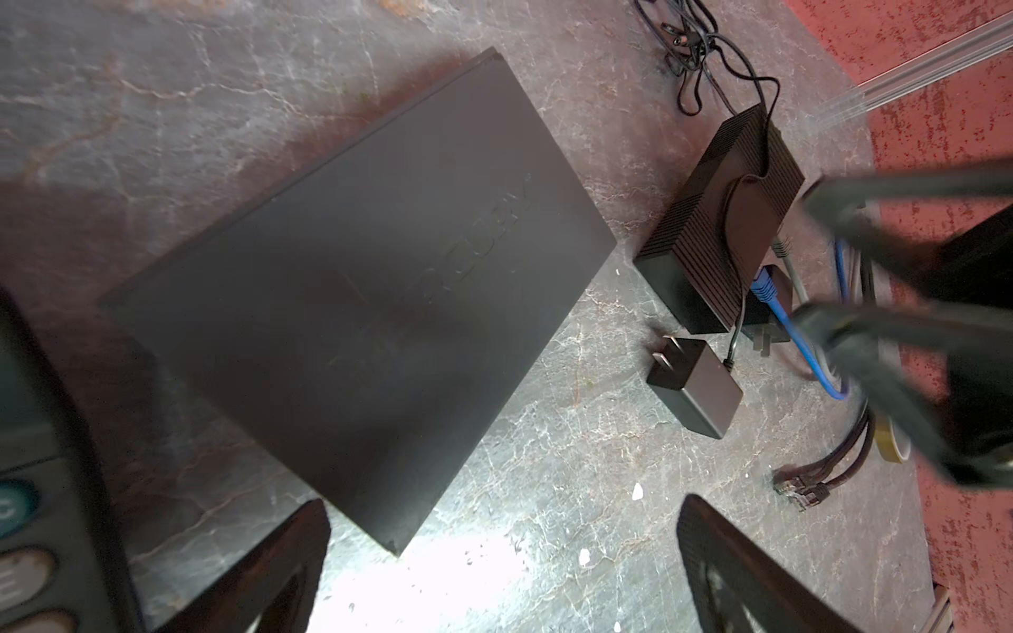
Prompt: If the lens is focused on the switch, should I tell the photographer to turn the focus farther or nearer to sharpen the ribbed black power brick at pixel (718, 220)?
Response: farther

Prompt: If a gripper meant to grasp the leftmost of the switch or the ribbed black power brick at pixel (718, 220) in the image slipped onto the other one, which did it end up grasping?
Response: the ribbed black power brick

Prompt: With two side-by-side cameras at this spot, which would have the smaller pixel offset between views: the ribbed black power brick at pixel (718, 220) or the switch?
Response: the ribbed black power brick

Prompt: If the ribbed black power brick at pixel (718, 220) is nudged a bit to the right in the camera view, does the horizontal gap between it and the switch shrink?
Response: no

